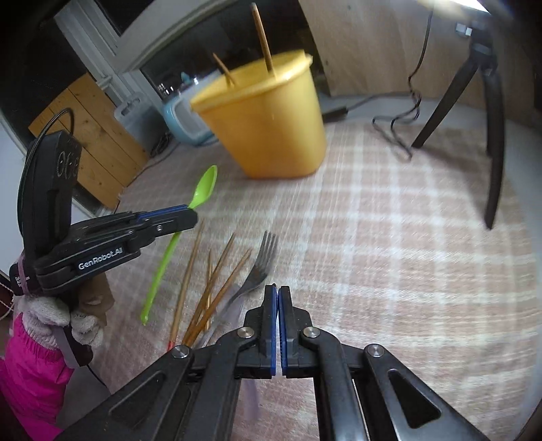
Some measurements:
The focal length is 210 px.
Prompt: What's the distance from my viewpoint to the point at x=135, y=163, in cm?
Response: 56.8 cm

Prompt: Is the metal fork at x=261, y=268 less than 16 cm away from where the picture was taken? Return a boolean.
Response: false

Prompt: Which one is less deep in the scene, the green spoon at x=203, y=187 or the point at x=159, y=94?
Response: the green spoon at x=203, y=187

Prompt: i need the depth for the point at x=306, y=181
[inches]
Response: 10.0 in

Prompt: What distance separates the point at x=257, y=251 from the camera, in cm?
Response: 22.8 cm

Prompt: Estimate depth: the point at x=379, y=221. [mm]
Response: 191 mm

